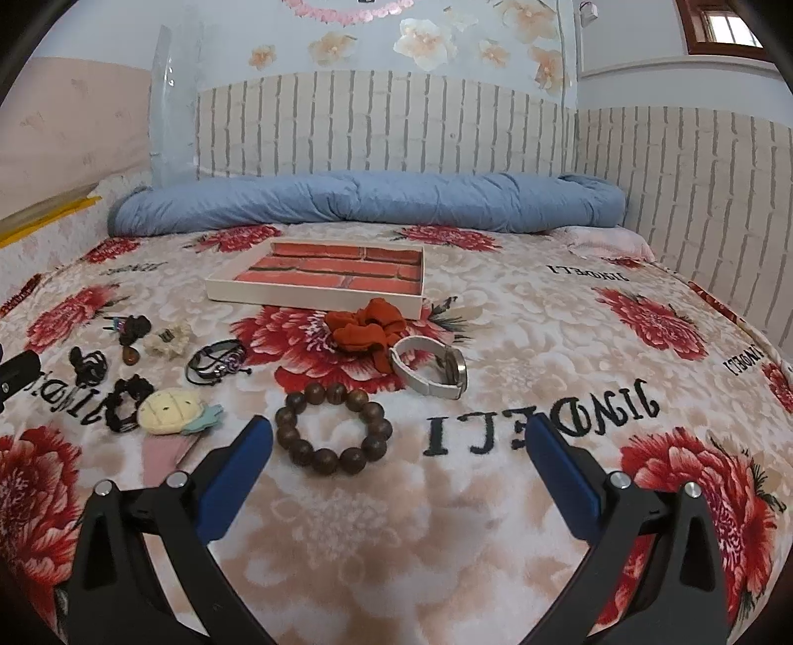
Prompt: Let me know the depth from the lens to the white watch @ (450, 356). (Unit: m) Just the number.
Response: 0.287

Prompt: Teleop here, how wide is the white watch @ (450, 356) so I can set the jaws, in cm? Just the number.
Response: 7.7

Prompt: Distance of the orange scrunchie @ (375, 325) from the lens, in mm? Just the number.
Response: 309

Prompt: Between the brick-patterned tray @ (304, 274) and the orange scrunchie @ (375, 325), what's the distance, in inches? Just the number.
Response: 10.2

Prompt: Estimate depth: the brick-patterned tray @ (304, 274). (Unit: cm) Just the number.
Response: 50.9

